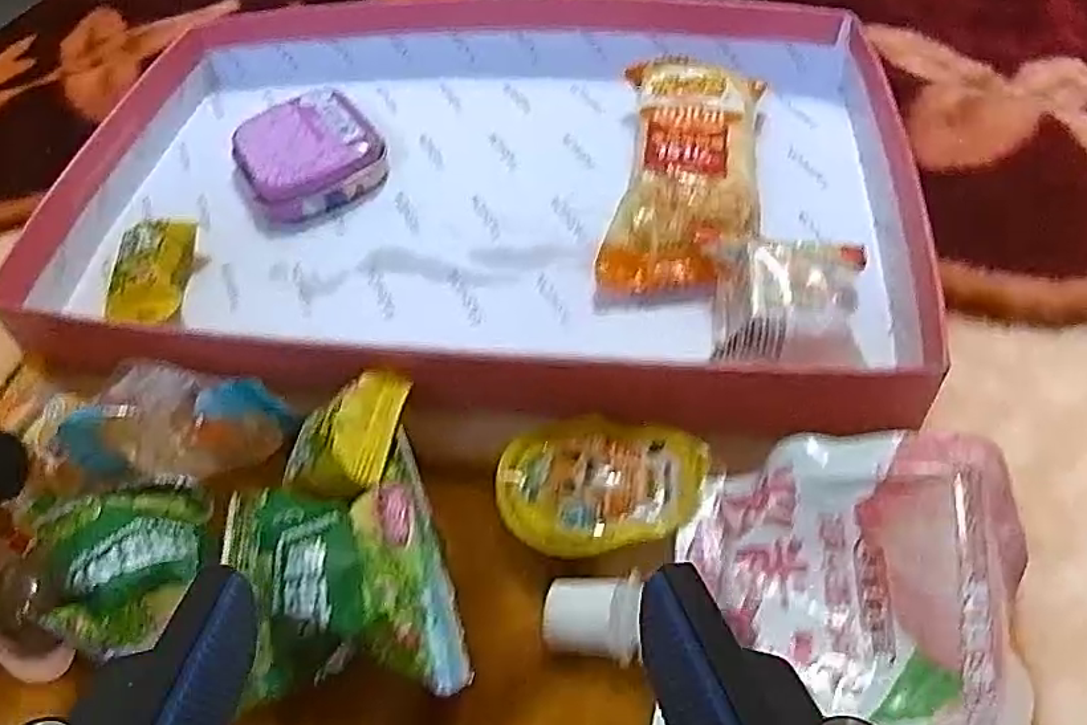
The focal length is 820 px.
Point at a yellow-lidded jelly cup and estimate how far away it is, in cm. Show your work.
Pixel: (603, 493)
Edge pixels: (495, 489), (704, 489)
Size in the image = 704 - 495 = 209 px
True size: about 4.8 cm
Distance from the camera = focal length * true size / size in the image = 820 * 4.8 / 209 = 18.8 cm
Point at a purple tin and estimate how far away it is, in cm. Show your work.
Pixel: (309, 167)
Edge pixels: (244, 186), (373, 127)
Size in the image = sqrt((373 - 244)^2 + (186 - 127)^2) = 142 px
True size: about 4.8 cm
Distance from the camera = focal length * true size / size in the image = 820 * 4.8 / 142 = 27.7 cm
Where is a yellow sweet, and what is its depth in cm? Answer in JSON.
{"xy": [150, 271], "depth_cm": 24.5}
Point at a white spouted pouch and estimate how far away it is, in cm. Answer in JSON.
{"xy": [862, 579], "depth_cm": 13.8}
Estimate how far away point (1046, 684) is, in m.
0.139
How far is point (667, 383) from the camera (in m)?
0.180
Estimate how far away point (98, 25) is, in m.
0.447
